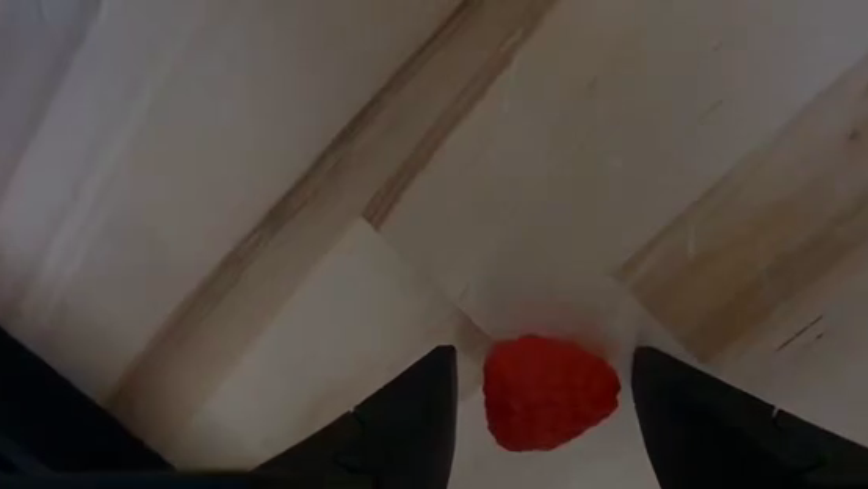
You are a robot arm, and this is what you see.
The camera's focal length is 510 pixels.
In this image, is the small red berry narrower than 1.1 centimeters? No
